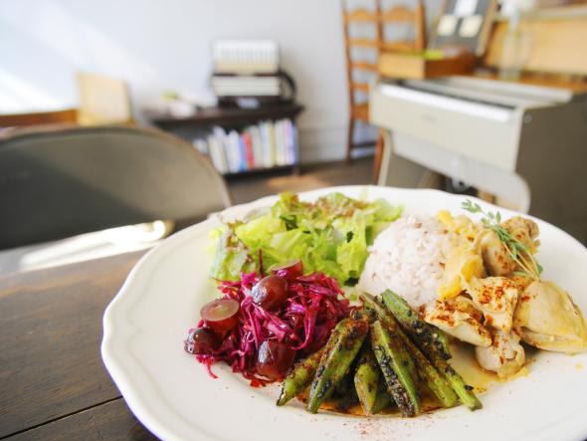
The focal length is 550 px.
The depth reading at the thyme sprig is 0.288m.
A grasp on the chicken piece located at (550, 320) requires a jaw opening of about 0.038m.
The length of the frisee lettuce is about 0.118m.
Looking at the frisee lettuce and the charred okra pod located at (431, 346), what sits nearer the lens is the charred okra pod.
